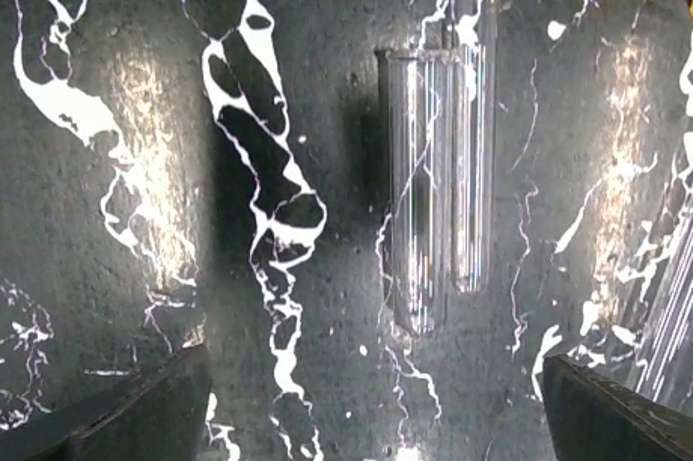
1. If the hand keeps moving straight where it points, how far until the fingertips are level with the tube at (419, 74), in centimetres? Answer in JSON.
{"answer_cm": 9.8}
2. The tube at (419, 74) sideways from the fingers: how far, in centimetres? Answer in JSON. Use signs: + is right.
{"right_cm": 1.2}
